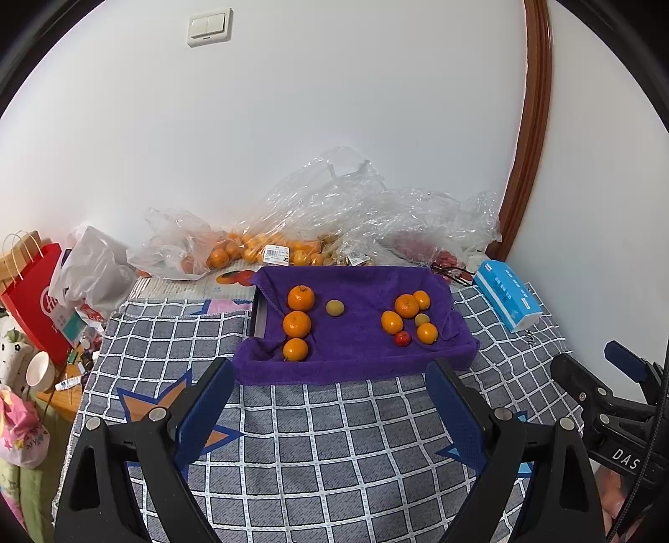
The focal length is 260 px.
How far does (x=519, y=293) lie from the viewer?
0.404 m

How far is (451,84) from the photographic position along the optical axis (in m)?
0.393

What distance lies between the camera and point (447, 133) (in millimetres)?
475

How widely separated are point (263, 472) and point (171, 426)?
0.220 metres

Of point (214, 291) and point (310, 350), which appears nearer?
point (310, 350)

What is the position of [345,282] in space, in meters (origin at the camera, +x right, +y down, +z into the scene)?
(0.028, -0.013, 0.471)

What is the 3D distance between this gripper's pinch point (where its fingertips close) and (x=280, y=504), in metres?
0.202

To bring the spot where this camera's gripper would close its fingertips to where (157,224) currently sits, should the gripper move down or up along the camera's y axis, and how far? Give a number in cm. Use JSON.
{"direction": "up", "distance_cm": 14.1}

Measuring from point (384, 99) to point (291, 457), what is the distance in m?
0.627

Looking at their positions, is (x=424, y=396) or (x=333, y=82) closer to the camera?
(x=424, y=396)

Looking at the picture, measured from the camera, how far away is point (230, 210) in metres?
0.525

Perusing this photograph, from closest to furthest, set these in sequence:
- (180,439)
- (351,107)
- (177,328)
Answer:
(180,439) → (177,328) → (351,107)

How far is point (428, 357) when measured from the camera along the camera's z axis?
1.072 feet

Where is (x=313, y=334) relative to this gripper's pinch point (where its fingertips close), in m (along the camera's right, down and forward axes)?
(-0.025, 0.032, 0.251)

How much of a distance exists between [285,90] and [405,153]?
29.3 cm

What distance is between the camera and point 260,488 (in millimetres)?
203

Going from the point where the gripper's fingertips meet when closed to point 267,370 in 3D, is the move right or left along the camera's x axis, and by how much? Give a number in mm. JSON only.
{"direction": "left", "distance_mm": 77}

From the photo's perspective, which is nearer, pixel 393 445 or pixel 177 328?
pixel 393 445

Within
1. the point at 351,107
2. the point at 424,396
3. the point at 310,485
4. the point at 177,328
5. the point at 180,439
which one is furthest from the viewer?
the point at 351,107

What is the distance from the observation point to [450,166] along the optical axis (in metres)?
0.531

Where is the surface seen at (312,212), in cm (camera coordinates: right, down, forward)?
(-3.6, -15.5, 49.9)

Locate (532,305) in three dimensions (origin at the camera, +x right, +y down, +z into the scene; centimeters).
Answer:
(39.3, 2.9, 38.7)

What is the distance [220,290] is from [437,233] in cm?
42.0

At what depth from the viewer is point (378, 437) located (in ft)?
0.886

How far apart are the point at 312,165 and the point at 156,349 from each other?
404mm

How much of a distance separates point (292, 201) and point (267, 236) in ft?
0.280

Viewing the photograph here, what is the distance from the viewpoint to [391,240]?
0.480 meters
